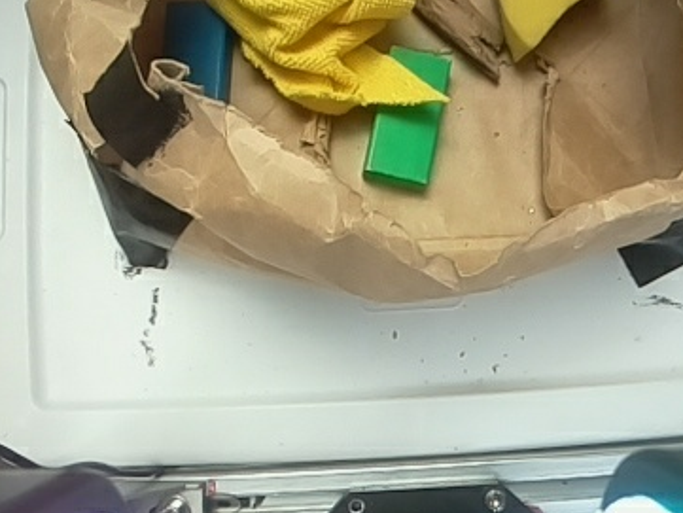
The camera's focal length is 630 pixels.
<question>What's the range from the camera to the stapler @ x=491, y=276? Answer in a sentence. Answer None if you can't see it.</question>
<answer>None</answer>
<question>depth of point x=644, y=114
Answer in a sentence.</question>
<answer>I'd say 296 mm.</answer>
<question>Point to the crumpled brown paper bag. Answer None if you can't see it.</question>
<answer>x=341, y=231</answer>
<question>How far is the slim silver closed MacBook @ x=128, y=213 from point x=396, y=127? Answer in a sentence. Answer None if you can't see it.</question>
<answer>None</answer>
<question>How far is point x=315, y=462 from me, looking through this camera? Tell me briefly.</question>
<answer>Estimated at 284 mm.</answer>
